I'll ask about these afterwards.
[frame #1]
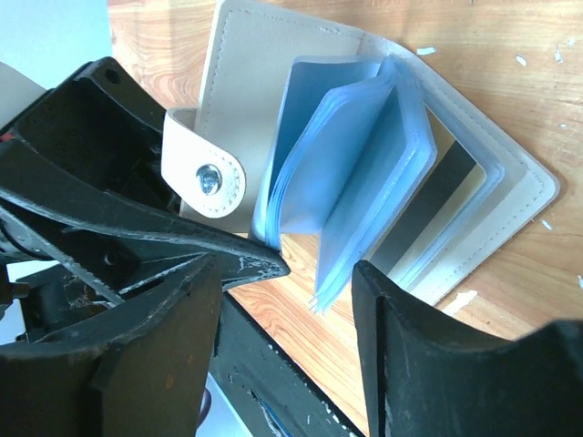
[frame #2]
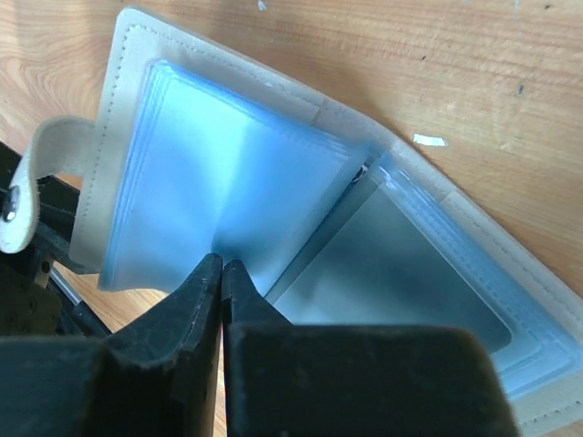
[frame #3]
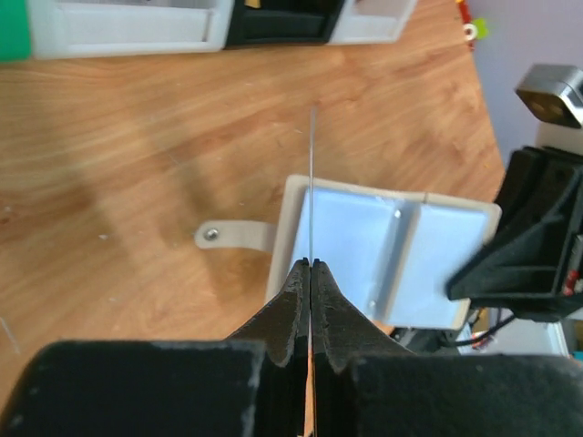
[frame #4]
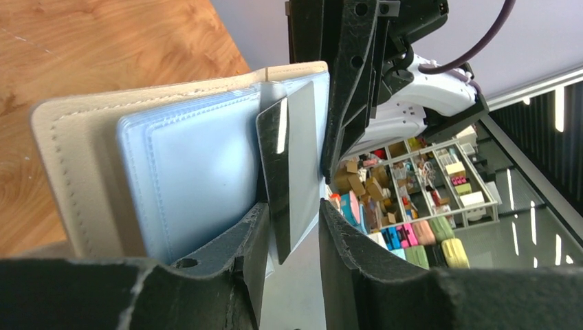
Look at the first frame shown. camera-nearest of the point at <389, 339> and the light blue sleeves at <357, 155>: the point at <389, 339>
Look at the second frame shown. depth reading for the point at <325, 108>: 5 inches
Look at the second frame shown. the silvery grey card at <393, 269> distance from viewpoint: 5 inches
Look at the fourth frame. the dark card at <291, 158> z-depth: 6 inches
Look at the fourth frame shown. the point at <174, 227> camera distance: 4 inches
